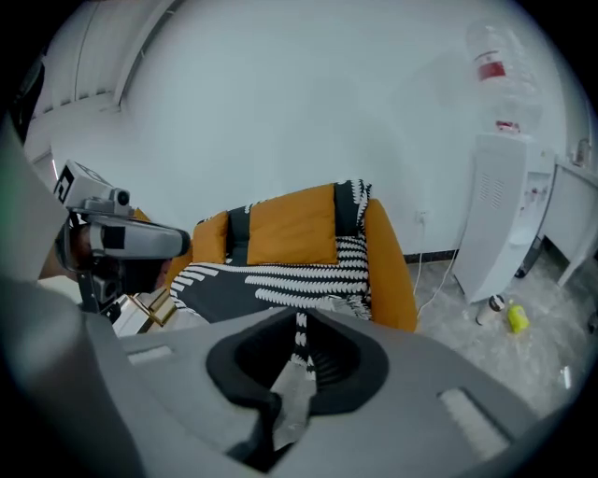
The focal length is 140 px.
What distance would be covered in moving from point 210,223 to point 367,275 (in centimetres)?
108.6

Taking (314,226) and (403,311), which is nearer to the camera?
(403,311)

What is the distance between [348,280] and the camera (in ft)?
1.59

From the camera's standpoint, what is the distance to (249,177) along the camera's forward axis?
2.724 feet

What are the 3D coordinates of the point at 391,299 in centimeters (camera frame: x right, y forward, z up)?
(20.9, 26.8, -13.8)

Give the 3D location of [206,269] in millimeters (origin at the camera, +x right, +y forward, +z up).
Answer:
(-676, 913, -231)

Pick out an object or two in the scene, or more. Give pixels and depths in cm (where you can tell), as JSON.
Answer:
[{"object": "white water dispenser", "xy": [505, 204]}, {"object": "blanket", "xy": [281, 275], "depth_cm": 61.2}]

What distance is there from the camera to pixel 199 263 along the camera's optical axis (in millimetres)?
1025

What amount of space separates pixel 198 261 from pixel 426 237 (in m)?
1.68

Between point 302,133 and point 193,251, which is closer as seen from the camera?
point 302,133

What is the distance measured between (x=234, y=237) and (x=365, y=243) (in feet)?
3.03

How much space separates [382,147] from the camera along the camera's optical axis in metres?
0.54

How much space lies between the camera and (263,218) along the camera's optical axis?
0.75m

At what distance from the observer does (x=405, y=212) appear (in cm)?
66.9

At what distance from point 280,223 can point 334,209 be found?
0.883 feet

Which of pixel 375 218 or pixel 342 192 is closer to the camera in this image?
pixel 375 218

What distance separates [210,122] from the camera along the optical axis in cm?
64.6

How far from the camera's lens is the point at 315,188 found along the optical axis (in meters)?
0.68
